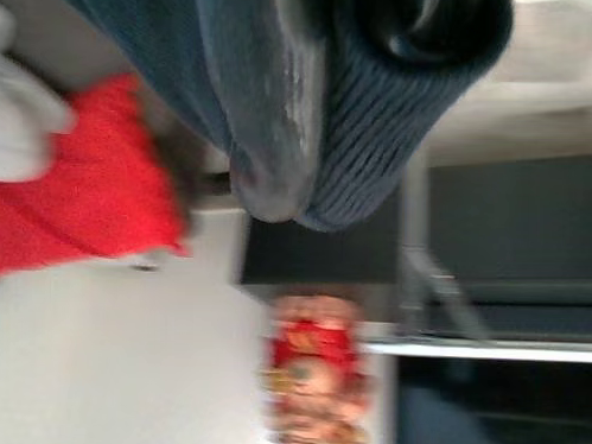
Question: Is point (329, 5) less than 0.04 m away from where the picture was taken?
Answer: no

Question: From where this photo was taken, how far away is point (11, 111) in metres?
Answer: around 0.674 m

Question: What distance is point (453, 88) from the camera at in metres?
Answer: around 0.077 m

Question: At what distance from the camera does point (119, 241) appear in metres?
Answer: around 0.825 m

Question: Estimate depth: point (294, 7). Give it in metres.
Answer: around 0.071 m

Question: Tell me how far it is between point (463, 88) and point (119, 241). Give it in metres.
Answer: around 0.823 m

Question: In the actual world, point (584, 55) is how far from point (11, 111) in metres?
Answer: around 1.147 m

